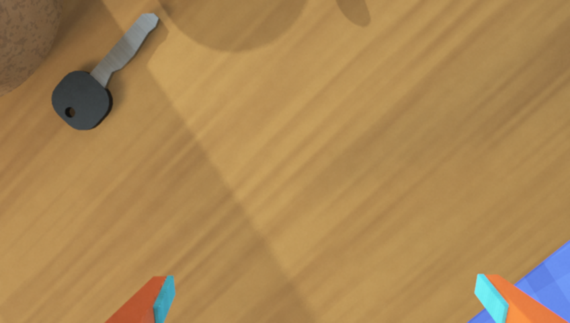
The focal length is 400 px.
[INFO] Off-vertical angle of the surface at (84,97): 90 degrees
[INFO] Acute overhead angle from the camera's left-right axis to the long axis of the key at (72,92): 45 degrees
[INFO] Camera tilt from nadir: 9 degrees
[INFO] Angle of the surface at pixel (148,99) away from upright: 90 degrees
